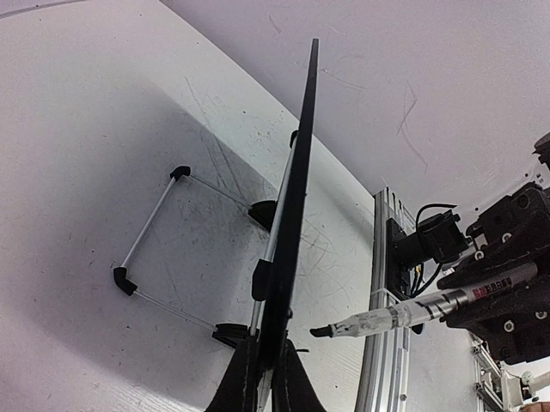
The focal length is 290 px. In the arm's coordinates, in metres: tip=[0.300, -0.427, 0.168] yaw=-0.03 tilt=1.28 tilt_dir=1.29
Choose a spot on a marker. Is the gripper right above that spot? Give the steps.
Marker: pixel (411, 312)
Where the gripper would land: (141, 376)
Offset right in the picture: about 0.032 m
Offset up in the picture: about 0.005 m
Picture right, in the arm's axes = (cos(yaw), sin(yaw)) = (cos(-0.03), sin(-0.03)) = (1.000, -0.030)
Picture up, in the arm's axes = (-sin(yaw), cos(yaw)) = (0.030, 1.000)
Move = offset right * picture right + offset up * picture up = 0.032 * (1.000, -0.030) + 0.005 * (0.030, 1.000) = (0.032, 0.004) m
Goal = tip + move = (0.300, -0.427) + (0.032, 0.004) = (0.332, -0.423) m
Distance to move = sqrt(0.032^2 + 0.004^2) = 0.032 m
Lined up (within 0.02 m)? 0.032 >= 0.02, so no
